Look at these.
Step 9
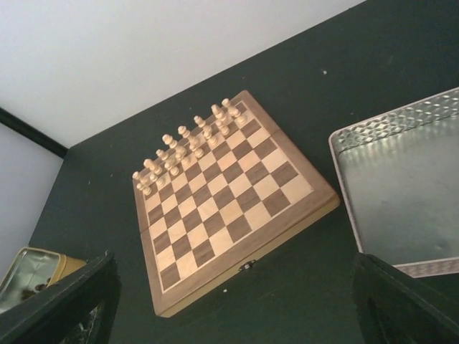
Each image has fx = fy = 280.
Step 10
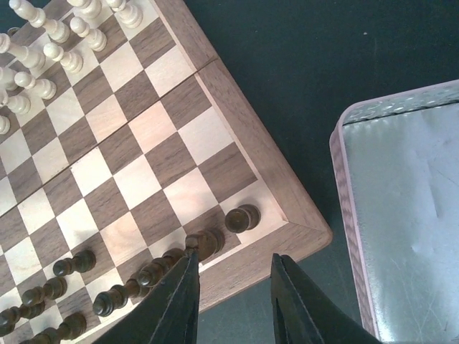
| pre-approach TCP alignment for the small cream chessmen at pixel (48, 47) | 14 cm left, then 7 cm up |
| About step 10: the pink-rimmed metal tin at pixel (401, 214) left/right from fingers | 11 cm right |
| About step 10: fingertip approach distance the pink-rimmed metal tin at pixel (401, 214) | 8 cm |
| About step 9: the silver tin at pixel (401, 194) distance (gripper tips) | 29 cm |
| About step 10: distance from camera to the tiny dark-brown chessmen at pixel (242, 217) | 15 cm |
